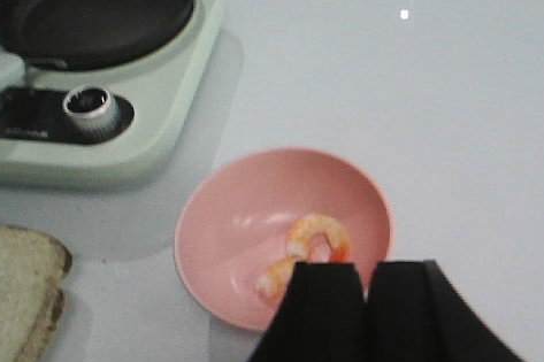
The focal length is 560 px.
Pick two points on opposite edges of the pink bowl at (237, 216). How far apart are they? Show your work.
Physical span ≈ 13.4 cm
Opposite edges: (178, 273), (379, 193)
Span in pixels = √((379 - 178)² + (273 - 193)²) = 216 px
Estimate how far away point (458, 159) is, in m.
0.47
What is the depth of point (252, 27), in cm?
56.9
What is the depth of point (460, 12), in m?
0.59
